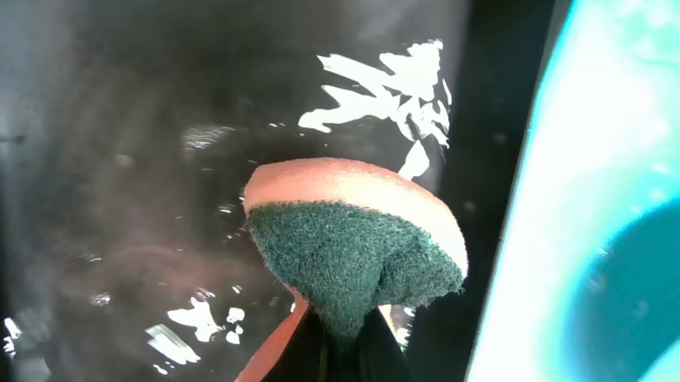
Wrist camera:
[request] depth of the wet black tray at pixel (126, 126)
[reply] The depth of the wet black tray at pixel (126, 126) is 12.6 cm.
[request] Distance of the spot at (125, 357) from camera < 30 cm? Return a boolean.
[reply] true
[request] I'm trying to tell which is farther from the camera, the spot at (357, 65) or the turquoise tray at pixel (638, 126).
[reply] From the camera's viewpoint, the farther of the spot at (357, 65) and the turquoise tray at pixel (638, 126) is the turquoise tray at pixel (638, 126).
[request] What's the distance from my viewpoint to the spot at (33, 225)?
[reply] The estimated depth of the spot at (33, 225) from the camera is 12.8 cm.
